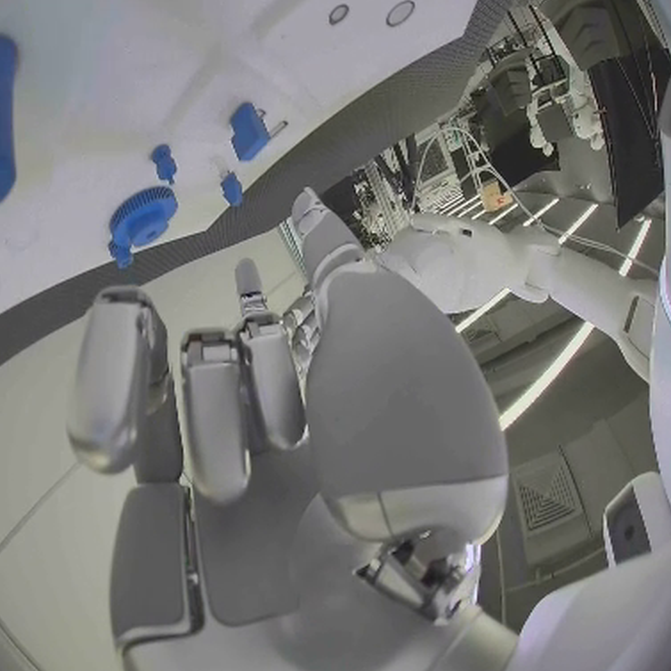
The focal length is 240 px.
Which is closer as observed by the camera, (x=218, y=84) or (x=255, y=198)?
(x=218, y=84)

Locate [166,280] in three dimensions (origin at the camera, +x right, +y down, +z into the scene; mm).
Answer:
(-683, -166, 814)

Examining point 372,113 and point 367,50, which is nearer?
point 367,50

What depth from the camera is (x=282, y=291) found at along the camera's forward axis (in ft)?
4.471

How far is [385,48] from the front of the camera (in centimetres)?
13.2

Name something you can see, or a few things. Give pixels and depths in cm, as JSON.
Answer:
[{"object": "gear", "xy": [143, 216], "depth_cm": 14.4}]

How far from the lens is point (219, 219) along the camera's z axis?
0.333m

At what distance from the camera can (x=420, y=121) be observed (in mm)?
425

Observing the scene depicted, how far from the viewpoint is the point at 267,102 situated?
0.133 meters

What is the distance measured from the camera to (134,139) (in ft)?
0.282

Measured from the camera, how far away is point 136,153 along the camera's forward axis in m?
0.097

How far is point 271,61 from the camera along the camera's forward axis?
99 millimetres

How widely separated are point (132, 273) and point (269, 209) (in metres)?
0.294

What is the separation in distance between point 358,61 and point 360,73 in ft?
0.070

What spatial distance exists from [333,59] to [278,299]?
1254 millimetres

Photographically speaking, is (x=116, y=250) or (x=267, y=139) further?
(x=116, y=250)

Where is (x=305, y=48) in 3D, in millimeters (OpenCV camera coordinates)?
(-16, -136, 101)

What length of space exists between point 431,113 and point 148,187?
52.1cm
